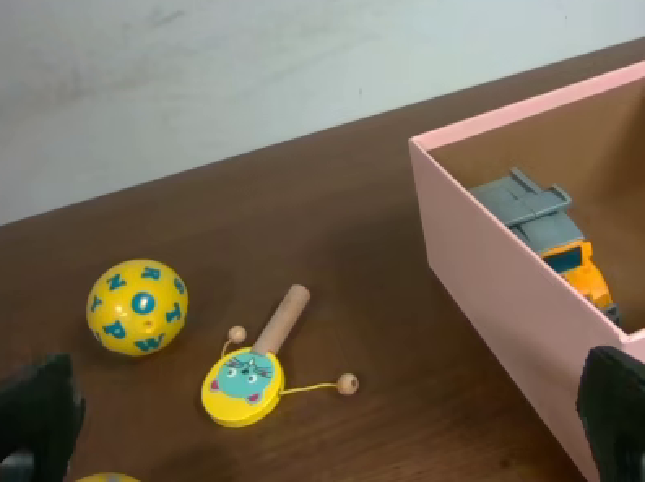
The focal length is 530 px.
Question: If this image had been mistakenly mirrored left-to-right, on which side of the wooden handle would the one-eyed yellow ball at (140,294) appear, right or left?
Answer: Right.

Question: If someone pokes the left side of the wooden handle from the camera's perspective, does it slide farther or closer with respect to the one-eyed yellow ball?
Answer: Farther.

